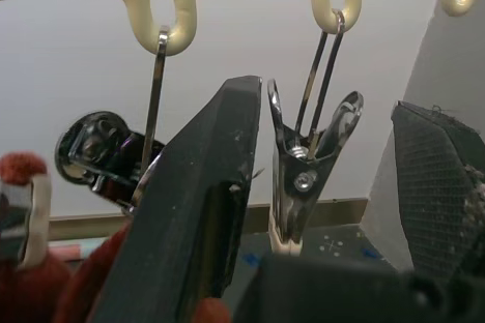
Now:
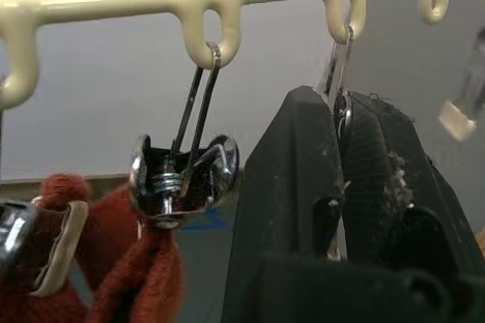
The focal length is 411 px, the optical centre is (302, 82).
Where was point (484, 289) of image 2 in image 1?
on the gripper
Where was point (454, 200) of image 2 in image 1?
on the gripper
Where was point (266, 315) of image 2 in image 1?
on the gripper
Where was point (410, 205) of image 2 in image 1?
on the gripper
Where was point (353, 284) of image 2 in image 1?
on the gripper
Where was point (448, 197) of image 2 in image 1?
on the gripper
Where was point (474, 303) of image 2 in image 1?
on the gripper
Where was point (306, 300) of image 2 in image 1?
on the gripper
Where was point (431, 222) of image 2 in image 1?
on the gripper
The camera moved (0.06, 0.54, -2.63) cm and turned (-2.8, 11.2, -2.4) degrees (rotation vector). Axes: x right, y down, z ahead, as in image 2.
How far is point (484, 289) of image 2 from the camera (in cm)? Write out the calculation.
In image 1: it moves with the camera, so can't triangulate
Depth: about 5.0 cm
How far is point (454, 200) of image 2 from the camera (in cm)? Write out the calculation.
In image 1: it moves with the camera, so can't triangulate
Depth: about 7.0 cm
